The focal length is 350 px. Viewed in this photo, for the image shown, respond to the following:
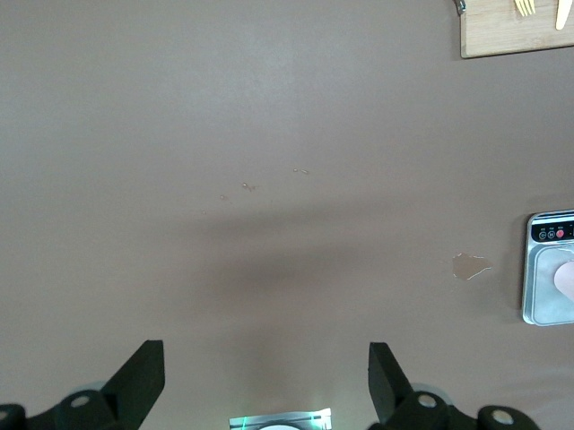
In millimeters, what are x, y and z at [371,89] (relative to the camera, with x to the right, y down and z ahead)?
(124, -197, 524)

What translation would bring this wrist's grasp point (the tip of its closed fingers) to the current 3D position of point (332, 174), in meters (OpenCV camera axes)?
(0.078, -0.133, 0.389)

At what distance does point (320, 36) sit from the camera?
0.504 m

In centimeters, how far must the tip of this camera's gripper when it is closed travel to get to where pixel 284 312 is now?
45.4

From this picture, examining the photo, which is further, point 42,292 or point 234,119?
point 42,292

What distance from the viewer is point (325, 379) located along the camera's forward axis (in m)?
0.642

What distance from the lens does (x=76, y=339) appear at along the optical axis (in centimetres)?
60.8

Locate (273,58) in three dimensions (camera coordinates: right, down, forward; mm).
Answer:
(-23, -236, 510)

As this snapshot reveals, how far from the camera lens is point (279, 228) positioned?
57.2cm

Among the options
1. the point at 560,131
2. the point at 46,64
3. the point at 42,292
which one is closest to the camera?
the point at 46,64

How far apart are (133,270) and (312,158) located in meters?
0.352

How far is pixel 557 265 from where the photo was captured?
567mm

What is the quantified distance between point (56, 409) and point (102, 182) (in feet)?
1.675

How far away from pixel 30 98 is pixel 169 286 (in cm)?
35.3

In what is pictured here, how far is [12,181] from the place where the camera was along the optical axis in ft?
1.772

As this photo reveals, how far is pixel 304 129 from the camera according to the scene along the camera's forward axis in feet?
1.758

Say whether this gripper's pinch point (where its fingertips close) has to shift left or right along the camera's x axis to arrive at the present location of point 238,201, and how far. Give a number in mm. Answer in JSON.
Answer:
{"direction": "left", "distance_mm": 73}

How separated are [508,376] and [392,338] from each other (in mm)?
247

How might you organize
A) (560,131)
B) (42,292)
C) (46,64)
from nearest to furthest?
(46,64)
(560,131)
(42,292)

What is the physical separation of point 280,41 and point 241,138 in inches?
5.94

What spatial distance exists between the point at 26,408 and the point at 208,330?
1.230 feet

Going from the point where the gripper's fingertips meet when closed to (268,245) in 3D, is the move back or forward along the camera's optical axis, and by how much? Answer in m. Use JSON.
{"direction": "forward", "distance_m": 0.413}

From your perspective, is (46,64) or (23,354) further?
(23,354)

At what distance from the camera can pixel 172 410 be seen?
64.9cm

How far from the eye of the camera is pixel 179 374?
63.1cm

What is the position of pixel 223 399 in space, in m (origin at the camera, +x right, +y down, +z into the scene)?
(-0.124, 0.337, 0.646)

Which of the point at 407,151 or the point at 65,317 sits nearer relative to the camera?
the point at 407,151
